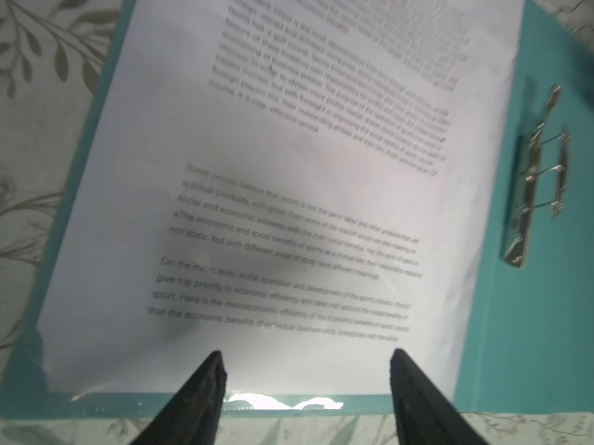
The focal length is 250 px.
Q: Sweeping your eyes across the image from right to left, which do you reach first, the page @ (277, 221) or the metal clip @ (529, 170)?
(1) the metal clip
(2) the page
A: 1
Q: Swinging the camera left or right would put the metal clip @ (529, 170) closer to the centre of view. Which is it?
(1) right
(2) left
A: 1
